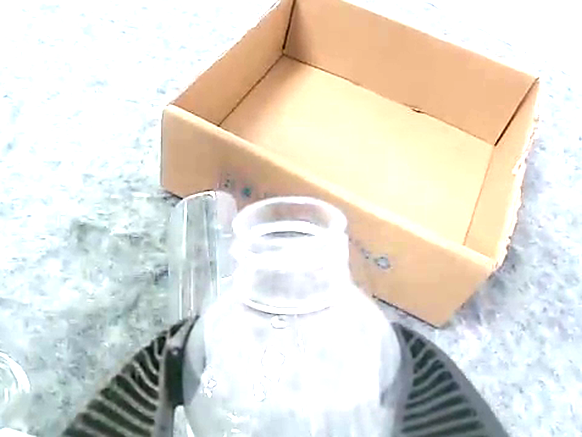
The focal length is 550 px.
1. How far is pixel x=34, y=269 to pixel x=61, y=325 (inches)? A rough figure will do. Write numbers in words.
One inch.
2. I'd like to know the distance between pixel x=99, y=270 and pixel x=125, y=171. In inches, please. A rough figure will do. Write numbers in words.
Two inches.
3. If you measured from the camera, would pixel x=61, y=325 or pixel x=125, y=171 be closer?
Pixel x=61, y=325.
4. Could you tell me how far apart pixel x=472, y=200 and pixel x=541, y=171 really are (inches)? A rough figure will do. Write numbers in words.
Two inches.
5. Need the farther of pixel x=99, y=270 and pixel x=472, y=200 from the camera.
Pixel x=472, y=200.
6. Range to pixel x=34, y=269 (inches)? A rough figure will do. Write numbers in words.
Nine inches.
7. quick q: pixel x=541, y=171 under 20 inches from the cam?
Yes.
